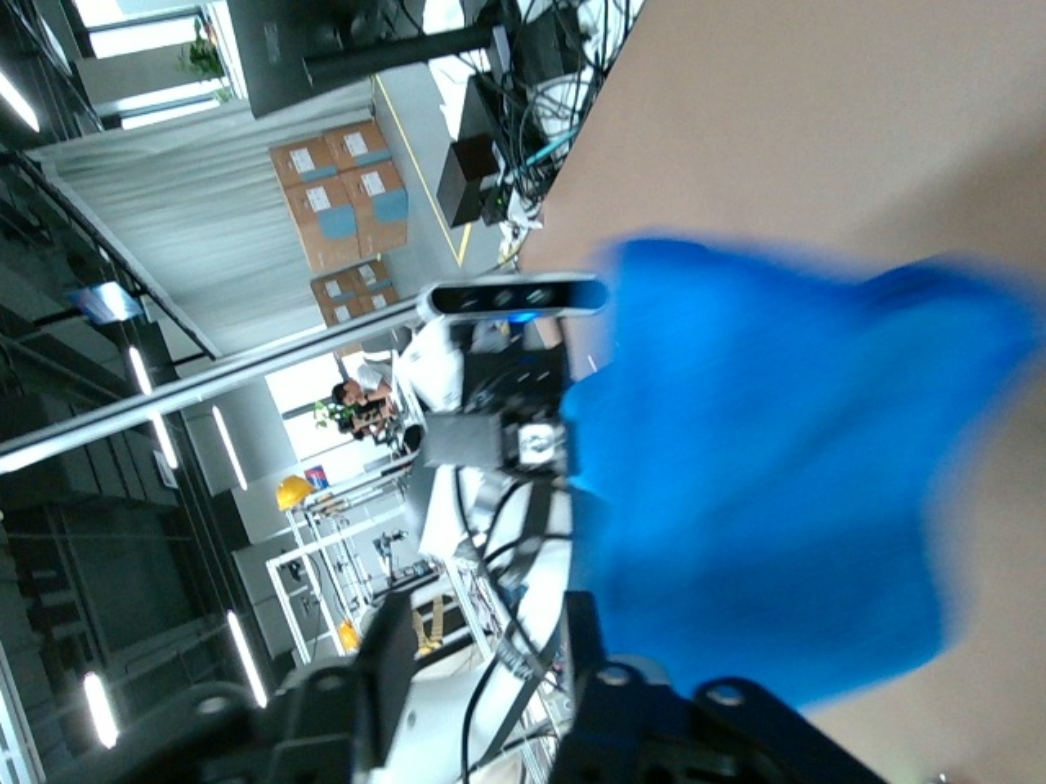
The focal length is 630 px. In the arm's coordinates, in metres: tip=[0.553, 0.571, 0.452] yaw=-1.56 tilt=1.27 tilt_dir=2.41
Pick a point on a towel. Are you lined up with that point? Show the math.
Towel: at (770, 474)
Where the gripper would land, going straight down: (1000, 376)
Offset right in the image: about -0.009 m
Offset up in the image: about -0.016 m
Image right, in the arm's axes = (cos(yaw), sin(yaw)) = (cos(-1.56), sin(-1.56)) = (0.011, -1.000)
Image up, in the arm's axes = (-sin(yaw), cos(yaw)) = (1.000, 0.011)
Move = offset right * image right + offset up * image up = -0.009 * (0.011, -1.000) + (-0.016) * (1.000, 0.011) = (-0.016, 0.009) m
Target = tip + move = (0.553, 0.571) + (-0.016, 0.009) = (0.537, 0.580) m
Distance to move = sqrt((-0.016)^2 + 0.009^2) = 0.018 m
Lined up (within 0.02 m)? 0.018 < 0.02, so yes
